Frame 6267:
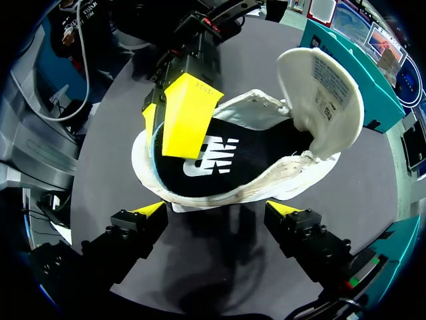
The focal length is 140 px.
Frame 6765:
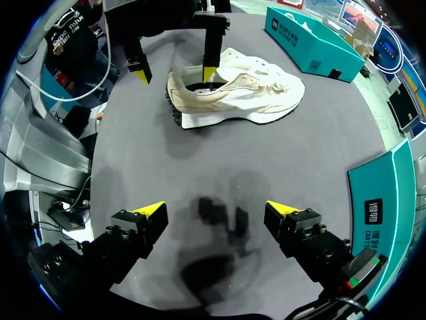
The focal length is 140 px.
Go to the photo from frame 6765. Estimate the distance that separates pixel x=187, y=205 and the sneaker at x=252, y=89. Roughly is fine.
22 cm
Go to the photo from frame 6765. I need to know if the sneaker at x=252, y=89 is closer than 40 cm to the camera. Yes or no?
yes
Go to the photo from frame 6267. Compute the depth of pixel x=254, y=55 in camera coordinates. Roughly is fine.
31 cm
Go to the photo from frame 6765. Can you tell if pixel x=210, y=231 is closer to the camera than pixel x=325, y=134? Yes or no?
yes
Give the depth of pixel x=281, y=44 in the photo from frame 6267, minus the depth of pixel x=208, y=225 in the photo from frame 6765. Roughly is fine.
14 cm
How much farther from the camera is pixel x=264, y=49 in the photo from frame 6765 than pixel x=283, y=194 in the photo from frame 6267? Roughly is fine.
21 cm
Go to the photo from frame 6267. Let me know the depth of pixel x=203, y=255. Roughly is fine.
16 cm
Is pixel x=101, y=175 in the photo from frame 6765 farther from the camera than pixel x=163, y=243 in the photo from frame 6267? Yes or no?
yes
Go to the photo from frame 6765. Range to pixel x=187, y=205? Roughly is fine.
23 cm
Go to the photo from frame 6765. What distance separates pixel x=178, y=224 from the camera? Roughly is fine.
22 cm
